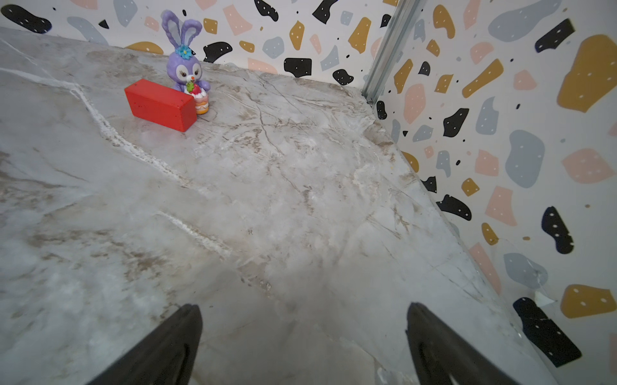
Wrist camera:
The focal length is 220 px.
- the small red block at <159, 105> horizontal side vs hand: left
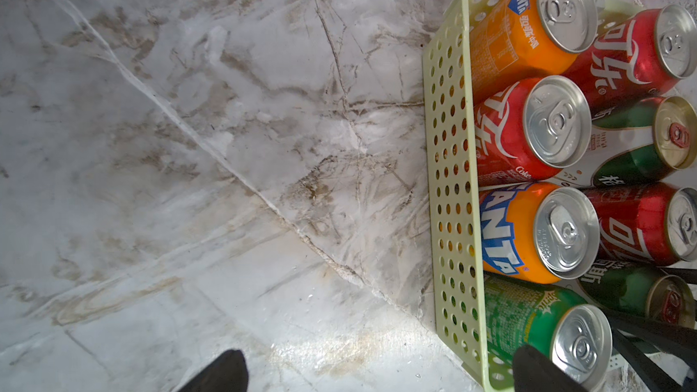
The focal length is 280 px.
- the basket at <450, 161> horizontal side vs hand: right
